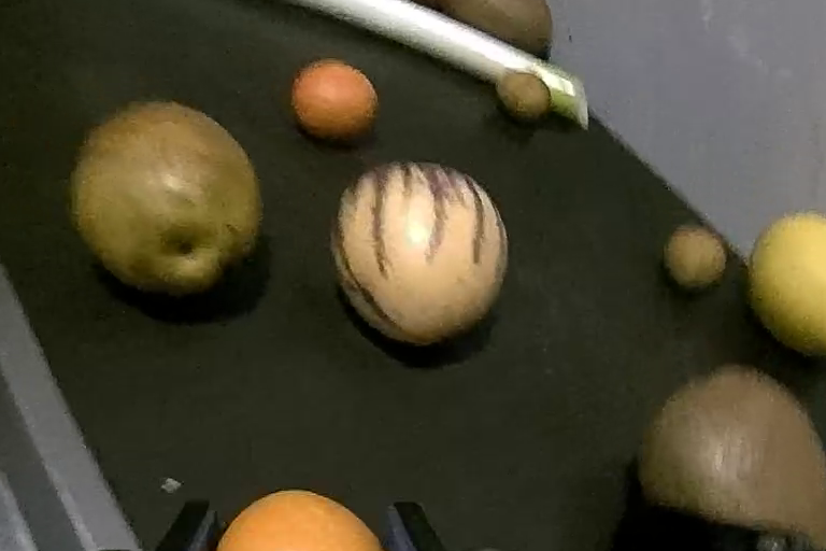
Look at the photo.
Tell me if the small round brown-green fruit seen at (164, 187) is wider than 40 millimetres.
yes

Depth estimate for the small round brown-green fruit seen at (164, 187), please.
around 21.5 centimetres

